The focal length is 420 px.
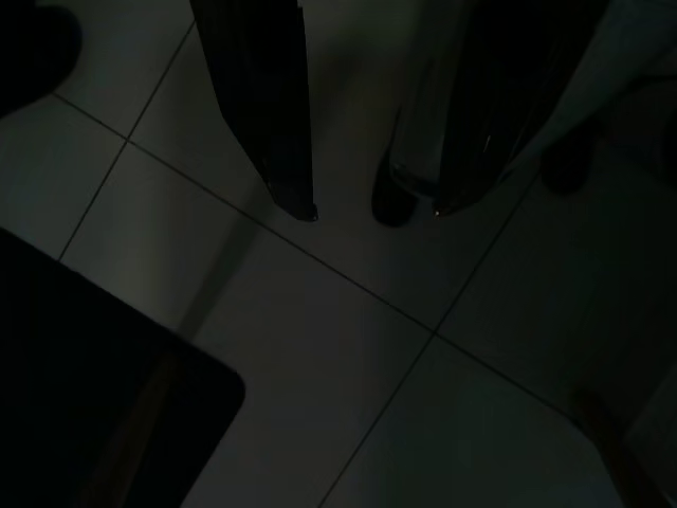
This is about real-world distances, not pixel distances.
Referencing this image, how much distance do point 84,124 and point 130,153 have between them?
0.322ft

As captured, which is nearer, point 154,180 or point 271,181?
point 271,181

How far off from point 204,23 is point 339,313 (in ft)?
2.089

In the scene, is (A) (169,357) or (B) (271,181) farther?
(A) (169,357)

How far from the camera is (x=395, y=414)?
697 millimetres

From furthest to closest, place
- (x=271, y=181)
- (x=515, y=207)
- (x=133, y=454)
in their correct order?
1. (x=515, y=207)
2. (x=133, y=454)
3. (x=271, y=181)

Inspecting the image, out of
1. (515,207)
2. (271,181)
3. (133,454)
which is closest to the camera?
(271,181)

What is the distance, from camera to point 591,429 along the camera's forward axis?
60.2 centimetres

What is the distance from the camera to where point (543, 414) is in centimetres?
67.8

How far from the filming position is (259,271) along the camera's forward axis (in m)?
0.694

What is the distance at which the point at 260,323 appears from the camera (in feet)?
2.300

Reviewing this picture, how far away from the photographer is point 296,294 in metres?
0.692

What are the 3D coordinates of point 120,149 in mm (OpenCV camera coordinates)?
(-369, -190, 706)

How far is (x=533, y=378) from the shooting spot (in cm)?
67.5

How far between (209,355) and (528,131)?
2.321 feet

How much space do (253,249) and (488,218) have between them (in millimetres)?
381

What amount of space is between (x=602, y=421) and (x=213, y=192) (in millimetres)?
692

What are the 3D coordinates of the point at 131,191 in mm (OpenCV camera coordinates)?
(-349, -120, 708)

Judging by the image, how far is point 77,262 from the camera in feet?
2.376

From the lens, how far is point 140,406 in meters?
0.592

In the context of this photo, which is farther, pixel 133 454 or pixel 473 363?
pixel 473 363

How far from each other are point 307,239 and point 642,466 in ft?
1.831

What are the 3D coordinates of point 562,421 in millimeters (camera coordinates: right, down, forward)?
(368, 261, 676)
